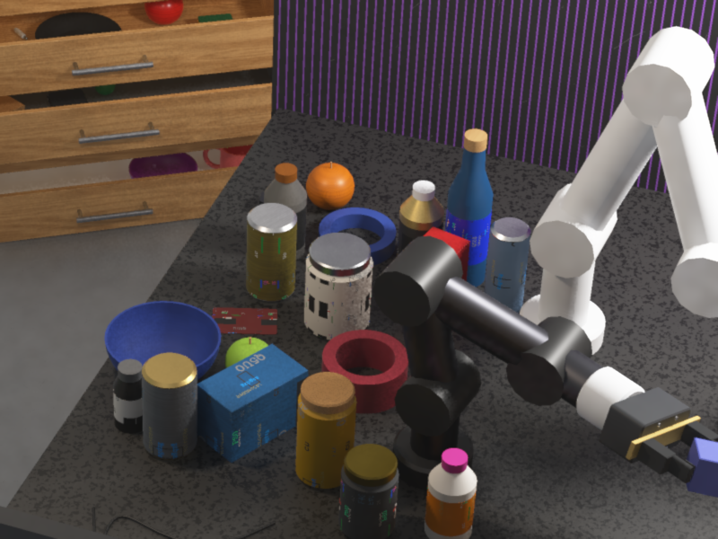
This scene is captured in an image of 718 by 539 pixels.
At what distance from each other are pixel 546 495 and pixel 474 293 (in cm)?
28.8

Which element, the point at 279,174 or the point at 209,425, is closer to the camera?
the point at 209,425

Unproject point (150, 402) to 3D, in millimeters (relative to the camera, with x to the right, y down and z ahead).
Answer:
(-251, 160, 2613)

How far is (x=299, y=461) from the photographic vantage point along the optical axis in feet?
8.609

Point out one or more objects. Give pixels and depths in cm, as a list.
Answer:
- jar (337, 285): 279.8 cm
- card (246, 321): 288.5 cm

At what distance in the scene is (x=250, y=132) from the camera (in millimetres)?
4086

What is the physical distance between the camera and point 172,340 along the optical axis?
9.270ft

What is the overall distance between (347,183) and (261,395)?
1.695 ft

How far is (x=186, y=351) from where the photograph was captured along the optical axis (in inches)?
110.89

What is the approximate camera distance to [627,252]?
3.047 meters

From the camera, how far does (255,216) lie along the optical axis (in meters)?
2.867

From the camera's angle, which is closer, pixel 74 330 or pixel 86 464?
pixel 86 464

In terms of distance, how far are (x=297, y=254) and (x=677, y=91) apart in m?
0.665

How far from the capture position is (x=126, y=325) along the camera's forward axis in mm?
2803

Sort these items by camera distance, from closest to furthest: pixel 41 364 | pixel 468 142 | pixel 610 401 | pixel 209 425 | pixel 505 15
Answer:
pixel 610 401, pixel 209 425, pixel 468 142, pixel 505 15, pixel 41 364

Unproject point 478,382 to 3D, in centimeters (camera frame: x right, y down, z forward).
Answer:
(14.4, 13.5, 261.1)

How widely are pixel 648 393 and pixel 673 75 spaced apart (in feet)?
1.226

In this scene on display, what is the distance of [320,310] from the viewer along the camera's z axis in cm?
283.0
